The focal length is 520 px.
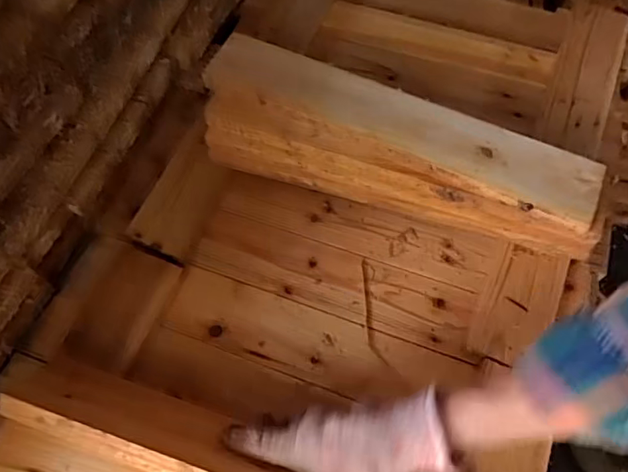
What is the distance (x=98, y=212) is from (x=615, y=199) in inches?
22.55

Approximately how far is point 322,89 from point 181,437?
0.357m

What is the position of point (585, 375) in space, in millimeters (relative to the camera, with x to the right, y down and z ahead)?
(164, 84, 315)

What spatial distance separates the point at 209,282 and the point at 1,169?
217 mm

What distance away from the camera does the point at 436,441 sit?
0.343m

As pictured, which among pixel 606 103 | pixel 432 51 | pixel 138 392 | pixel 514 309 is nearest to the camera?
pixel 138 392

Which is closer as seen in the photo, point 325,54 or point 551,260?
point 551,260

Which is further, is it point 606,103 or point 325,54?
point 325,54

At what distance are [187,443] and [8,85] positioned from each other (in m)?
0.321

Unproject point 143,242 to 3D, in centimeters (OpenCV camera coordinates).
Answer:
(-18.1, 0.7, 55.4)

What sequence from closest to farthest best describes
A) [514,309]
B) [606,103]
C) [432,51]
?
[514,309], [606,103], [432,51]

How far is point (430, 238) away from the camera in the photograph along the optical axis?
0.569 meters

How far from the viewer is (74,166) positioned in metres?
0.520

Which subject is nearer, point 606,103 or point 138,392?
point 138,392

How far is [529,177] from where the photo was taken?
0.491m

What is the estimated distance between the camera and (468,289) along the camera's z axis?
1.771ft

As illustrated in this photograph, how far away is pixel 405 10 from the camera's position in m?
0.735

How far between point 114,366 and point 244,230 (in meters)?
0.191

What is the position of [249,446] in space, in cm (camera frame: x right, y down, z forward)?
(-5.0, 16.2, 40.2)

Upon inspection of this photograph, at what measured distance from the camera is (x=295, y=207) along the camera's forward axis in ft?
1.924

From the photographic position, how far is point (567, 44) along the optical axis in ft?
2.248

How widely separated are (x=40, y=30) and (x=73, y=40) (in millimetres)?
36

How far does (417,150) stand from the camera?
1.651ft
